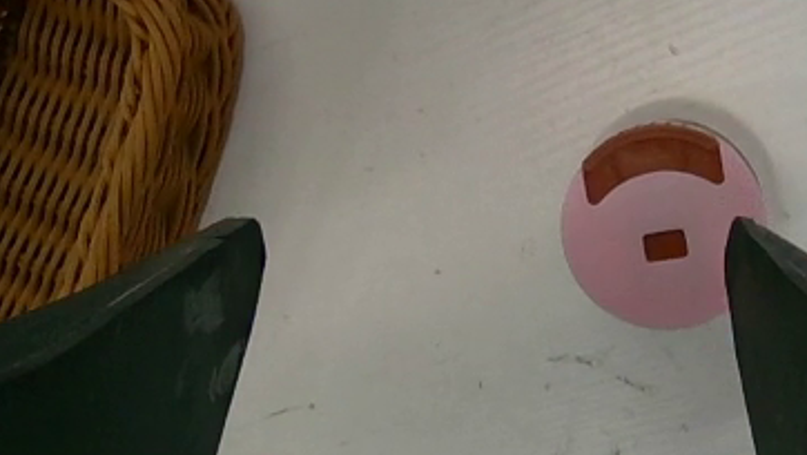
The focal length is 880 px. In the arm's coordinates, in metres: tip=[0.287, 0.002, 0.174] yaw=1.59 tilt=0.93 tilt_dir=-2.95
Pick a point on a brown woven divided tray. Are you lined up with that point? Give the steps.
Brown woven divided tray: at (30, 137)
Spot straight below the gripper: (551, 221)
Offset right in the image ≈ -0.229 m
Offset up in the image ≈ 0.020 m
Image right, in the arm's axes = (cos(yaw), sin(yaw)) = (cos(1.59), sin(1.59)) = (-0.019, 1.000)
Image up, in the arm's axes = (-sin(yaw), cos(yaw)) = (-1.000, -0.019)
Move = offset right × image right + offset up × image up = -0.229 × (-0.019, 1.000) + 0.020 × (-1.000, -0.019) = (-0.016, -0.229) m
Target = tip + move = (0.287, 0.002) + (-0.016, -0.229) = (0.271, -0.227) m
Distance to move = √((-0.016)² + (-0.229)²) = 0.230 m
Lined up (within 0.02 m)? 0.230 ≥ 0.02, so no
